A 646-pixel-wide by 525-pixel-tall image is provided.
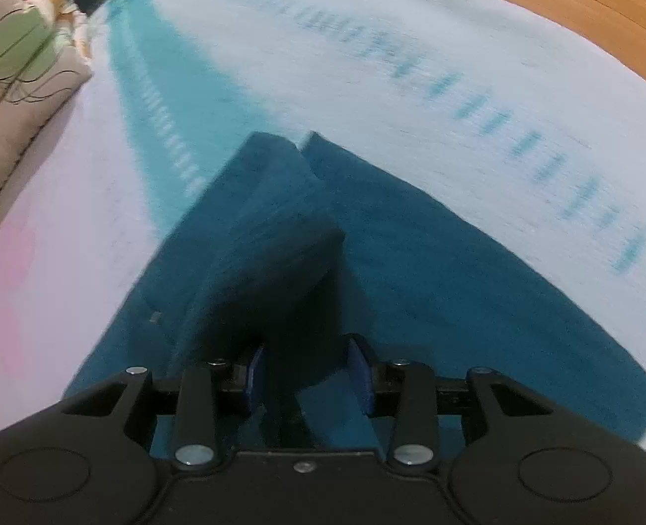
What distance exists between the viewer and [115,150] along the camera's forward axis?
0.302 metres

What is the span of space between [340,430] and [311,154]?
14.1 cm

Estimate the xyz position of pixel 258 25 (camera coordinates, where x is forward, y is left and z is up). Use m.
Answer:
(0.280, 0.056, 0.211)

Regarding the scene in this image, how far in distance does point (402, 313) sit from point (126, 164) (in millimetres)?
263

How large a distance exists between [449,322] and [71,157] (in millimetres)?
423

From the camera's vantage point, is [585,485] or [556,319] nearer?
[585,485]

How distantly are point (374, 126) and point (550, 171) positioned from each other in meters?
0.095

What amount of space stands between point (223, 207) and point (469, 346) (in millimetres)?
150

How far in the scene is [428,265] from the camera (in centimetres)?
15.4

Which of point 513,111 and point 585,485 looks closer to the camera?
point 585,485

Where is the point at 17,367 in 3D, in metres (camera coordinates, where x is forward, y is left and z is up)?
(0.271, 0.307, -0.105)

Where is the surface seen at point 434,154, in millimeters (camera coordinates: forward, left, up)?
(171, -55, 53)

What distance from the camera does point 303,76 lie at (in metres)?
0.229

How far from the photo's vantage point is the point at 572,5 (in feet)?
0.557

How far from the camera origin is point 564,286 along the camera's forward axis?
0.128m

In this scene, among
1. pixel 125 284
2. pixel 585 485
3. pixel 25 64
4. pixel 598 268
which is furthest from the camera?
pixel 25 64

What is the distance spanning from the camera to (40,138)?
44.1 cm

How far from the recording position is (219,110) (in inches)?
9.87

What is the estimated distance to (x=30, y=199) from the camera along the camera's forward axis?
14.70 inches

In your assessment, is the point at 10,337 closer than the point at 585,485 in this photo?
No

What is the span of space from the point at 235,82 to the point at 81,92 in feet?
1.140

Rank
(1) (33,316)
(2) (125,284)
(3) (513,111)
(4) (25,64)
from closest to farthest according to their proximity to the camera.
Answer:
(3) (513,111), (2) (125,284), (1) (33,316), (4) (25,64)

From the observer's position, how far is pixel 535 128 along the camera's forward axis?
15.5 cm
